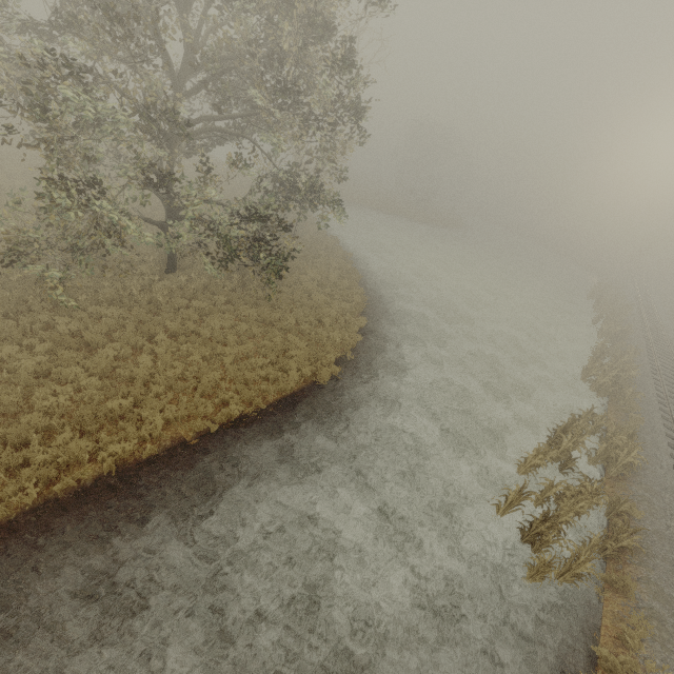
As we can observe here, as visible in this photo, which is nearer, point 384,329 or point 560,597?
point 560,597

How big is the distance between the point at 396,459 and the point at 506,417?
708cm

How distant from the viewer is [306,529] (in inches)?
350

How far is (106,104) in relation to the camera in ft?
33.3

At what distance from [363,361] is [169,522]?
9892mm

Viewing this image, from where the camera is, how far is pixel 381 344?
57.3ft

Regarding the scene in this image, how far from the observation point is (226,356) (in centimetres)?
1300

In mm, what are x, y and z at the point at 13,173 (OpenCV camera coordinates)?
(-19864, -10045, 20672)

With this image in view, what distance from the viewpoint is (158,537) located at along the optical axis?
25.3ft

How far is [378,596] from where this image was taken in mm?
8094

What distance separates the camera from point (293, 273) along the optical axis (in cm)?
2059

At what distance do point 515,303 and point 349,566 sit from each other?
28.7 meters

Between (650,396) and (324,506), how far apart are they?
21911 mm

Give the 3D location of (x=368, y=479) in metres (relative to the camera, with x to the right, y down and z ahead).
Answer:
(0.98, 4.52, 10.66)

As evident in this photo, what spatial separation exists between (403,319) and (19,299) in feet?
58.2

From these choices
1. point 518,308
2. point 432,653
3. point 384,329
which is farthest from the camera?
point 518,308

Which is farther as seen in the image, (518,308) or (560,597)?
(518,308)

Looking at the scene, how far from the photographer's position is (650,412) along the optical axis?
18.6 meters

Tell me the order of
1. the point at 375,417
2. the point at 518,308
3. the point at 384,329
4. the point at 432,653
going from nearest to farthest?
the point at 432,653 < the point at 375,417 < the point at 384,329 < the point at 518,308

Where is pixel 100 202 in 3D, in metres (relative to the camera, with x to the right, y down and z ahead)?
(-7.11, -4.04, 10.13)

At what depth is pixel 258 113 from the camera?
13.5 meters

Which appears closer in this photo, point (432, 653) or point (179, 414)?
point (432, 653)
